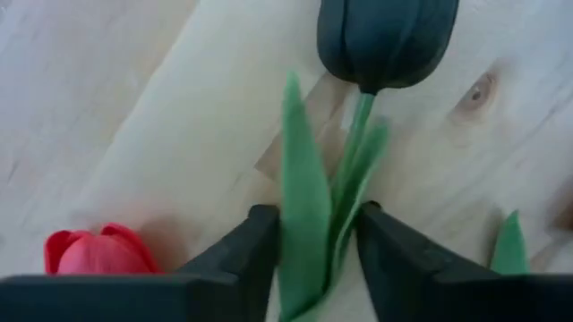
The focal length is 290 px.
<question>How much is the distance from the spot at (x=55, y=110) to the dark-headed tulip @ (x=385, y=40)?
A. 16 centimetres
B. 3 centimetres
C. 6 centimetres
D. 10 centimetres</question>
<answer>D</answer>
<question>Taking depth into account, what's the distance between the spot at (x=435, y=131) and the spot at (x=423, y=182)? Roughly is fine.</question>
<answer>2 centimetres.</answer>
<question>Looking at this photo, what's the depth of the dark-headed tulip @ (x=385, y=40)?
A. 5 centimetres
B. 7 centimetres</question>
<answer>B</answer>
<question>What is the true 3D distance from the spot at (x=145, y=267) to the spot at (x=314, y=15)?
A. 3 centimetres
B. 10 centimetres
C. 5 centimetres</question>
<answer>B</answer>
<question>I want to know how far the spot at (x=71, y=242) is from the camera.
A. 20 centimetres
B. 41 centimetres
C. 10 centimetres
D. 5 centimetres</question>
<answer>C</answer>
